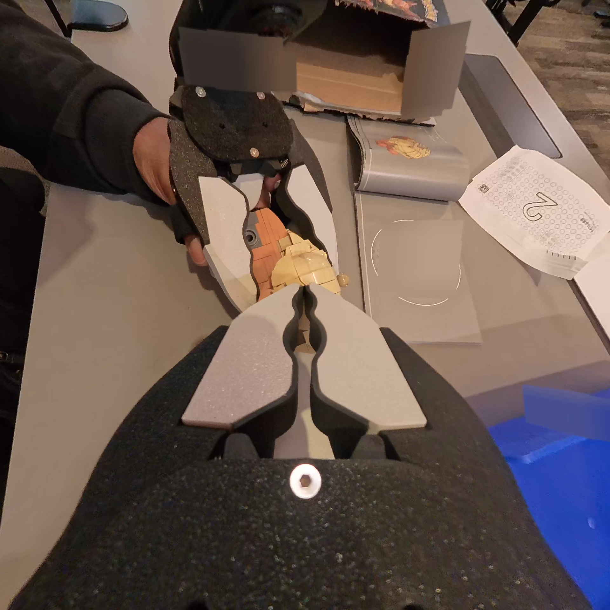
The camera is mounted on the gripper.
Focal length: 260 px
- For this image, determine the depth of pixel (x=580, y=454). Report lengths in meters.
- From the viewpoint of this photo, pixel (x=580, y=454) is 0.243 meters away.
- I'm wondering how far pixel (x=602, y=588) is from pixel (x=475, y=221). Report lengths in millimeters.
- The distance from pixel (x=475, y=221) to pixel (x=602, y=588) is 359 millimeters.
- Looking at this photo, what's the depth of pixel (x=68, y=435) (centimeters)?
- In this image, the depth of pixel (x=68, y=435) is roughly 19.0 centimeters.
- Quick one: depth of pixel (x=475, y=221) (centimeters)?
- In camera coordinates, pixel (x=475, y=221) has a depth of 32.9 centimeters.
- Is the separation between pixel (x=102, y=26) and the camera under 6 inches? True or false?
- false
